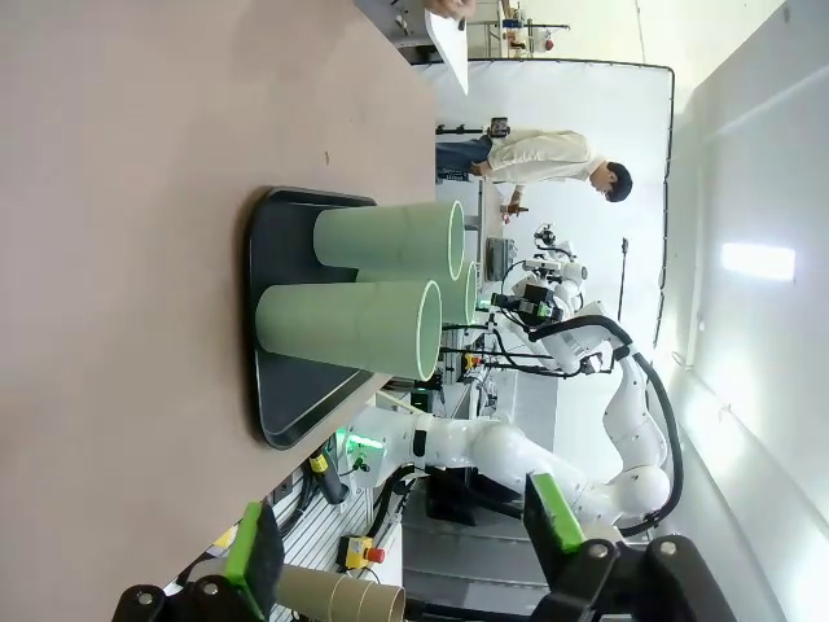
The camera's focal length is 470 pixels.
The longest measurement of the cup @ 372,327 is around 163 mm.
